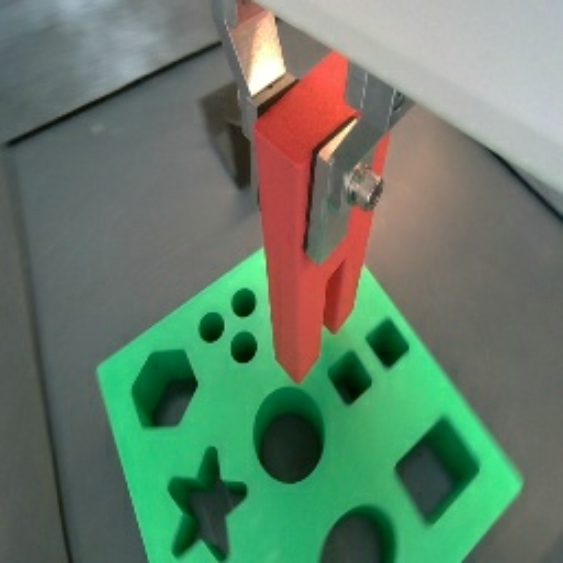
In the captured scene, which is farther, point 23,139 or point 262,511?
point 23,139

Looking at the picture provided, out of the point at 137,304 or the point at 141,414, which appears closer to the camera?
the point at 141,414

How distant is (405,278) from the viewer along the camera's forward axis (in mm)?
354

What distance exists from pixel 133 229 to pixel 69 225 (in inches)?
3.17

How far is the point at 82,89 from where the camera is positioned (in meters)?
0.489

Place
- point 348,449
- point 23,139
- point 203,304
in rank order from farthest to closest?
point 23,139
point 203,304
point 348,449

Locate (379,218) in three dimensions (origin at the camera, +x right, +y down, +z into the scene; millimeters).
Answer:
(118, -55, 387)

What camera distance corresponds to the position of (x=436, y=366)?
0.264 metres

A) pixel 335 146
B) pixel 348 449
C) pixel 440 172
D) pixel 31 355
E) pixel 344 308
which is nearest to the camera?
pixel 335 146

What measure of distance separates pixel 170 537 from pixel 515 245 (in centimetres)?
38.7

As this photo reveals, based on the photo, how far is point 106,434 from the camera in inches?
11.97

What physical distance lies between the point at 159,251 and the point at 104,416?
0.463 feet

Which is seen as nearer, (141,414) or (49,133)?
(141,414)

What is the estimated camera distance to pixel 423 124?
1.467 feet

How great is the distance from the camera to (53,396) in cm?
32.1

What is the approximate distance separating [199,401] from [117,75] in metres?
0.416

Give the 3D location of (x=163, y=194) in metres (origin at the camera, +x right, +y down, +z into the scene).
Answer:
(-0.135, -0.082, 0.419)

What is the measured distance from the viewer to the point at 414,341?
10.72 inches

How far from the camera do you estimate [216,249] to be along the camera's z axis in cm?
38.1

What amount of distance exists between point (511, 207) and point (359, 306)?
0.232 m

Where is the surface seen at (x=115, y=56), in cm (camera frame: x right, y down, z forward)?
(-23.1, -24.8, 49.4)

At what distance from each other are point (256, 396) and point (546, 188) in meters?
0.369

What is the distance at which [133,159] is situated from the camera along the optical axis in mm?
448
